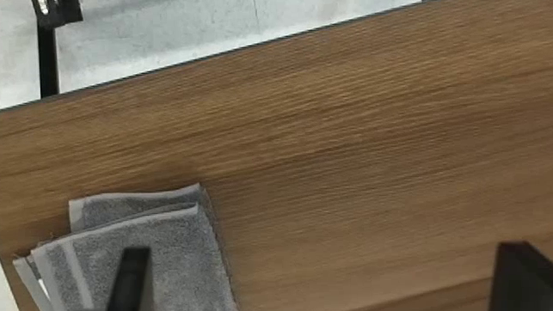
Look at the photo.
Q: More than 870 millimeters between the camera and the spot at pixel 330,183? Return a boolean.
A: False
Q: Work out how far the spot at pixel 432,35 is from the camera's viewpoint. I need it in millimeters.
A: 570 millimeters
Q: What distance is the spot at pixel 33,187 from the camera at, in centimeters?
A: 55.8 centimeters
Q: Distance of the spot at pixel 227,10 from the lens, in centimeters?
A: 121.1 centimeters
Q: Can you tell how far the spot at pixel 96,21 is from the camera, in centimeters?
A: 118.0 centimeters
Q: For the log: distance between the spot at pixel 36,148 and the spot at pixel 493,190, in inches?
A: 16.8 inches
